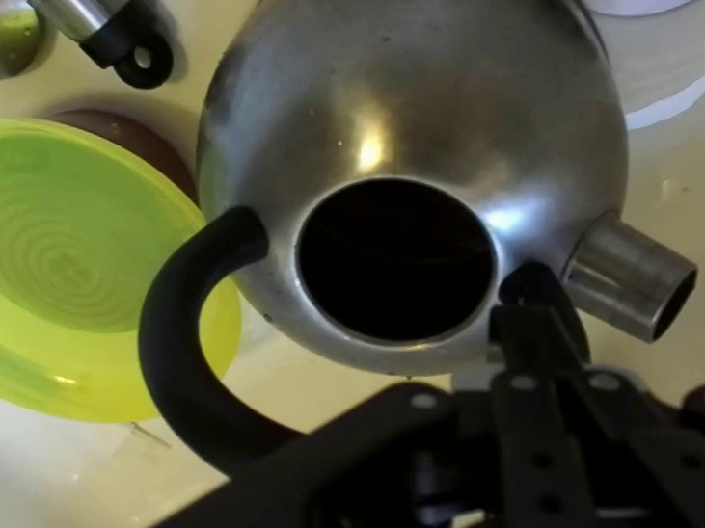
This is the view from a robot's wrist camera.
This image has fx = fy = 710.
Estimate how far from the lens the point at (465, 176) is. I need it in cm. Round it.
22 centimeters
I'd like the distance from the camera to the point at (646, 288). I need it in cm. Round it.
23 centimeters
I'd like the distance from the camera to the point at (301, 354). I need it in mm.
466 millimeters
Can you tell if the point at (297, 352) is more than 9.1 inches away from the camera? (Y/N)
Y
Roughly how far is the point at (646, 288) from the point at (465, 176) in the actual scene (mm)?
71 millimeters
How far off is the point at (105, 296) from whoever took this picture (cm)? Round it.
38 centimeters
